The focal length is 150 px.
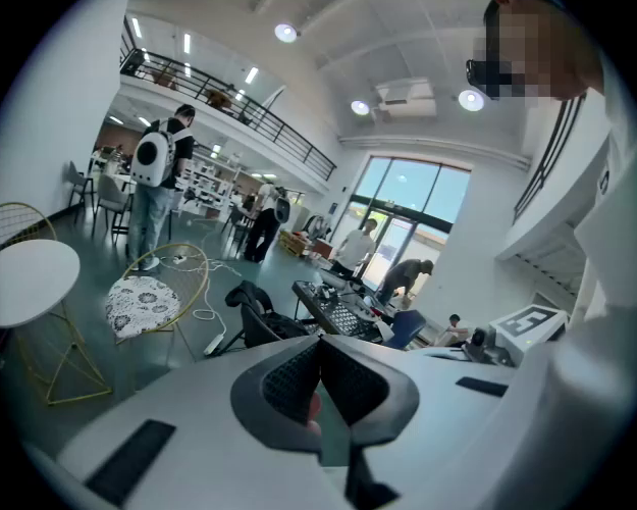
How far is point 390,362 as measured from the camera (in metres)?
0.06

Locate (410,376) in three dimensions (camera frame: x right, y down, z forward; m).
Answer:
(0.039, 0.052, 0.049)

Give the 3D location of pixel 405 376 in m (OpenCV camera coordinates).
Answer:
(0.037, 0.052, 0.050)

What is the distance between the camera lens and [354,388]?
6.7 cm

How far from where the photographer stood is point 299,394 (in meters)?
0.07

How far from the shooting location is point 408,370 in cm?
5.3

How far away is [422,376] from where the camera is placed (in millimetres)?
47

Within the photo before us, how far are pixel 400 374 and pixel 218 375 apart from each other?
3.11 inches

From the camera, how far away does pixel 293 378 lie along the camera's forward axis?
0.235 ft

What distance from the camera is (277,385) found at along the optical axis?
6.2 centimetres

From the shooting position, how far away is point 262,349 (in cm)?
7.8

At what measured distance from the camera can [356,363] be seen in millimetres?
67

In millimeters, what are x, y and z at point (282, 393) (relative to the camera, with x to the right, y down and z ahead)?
(-19, 73, 64)
